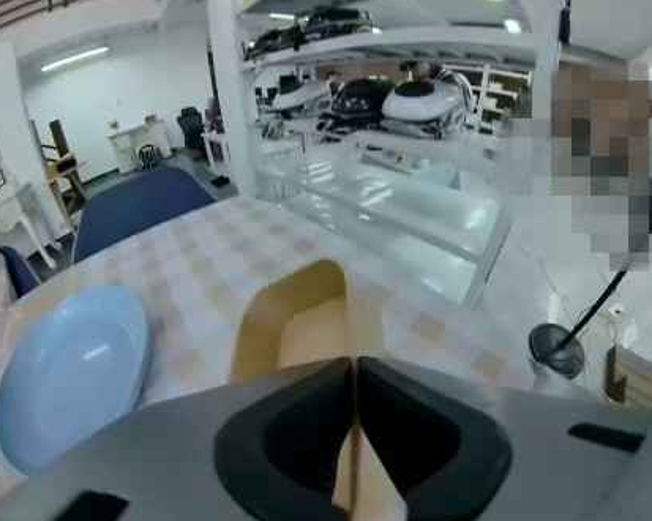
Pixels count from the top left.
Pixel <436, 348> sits 21.9 centimetres from the camera.
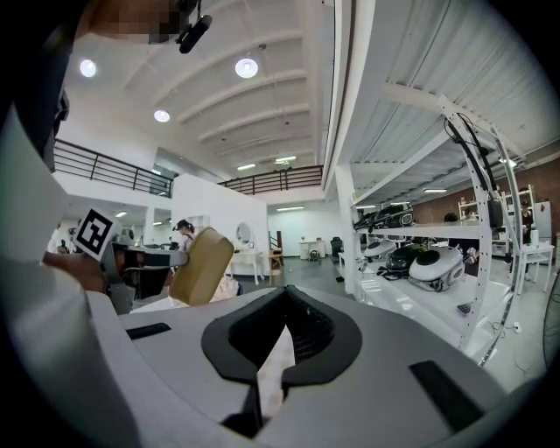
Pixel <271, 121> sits 497.8 centimetres from the camera.
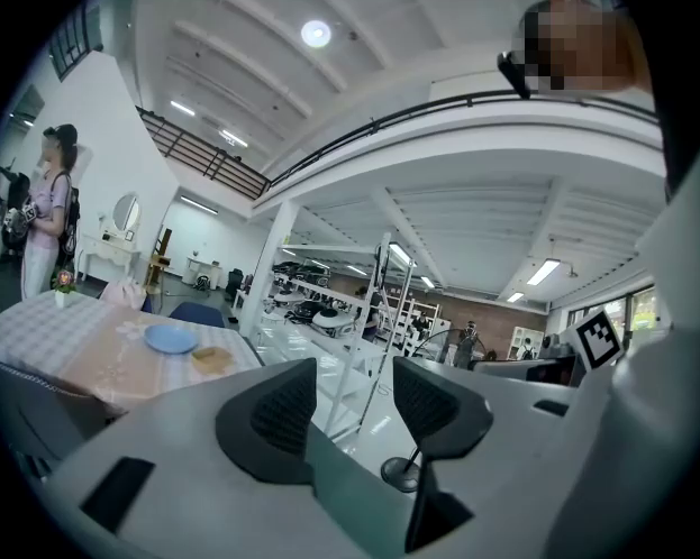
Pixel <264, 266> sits 247.7 centimetres from the camera.
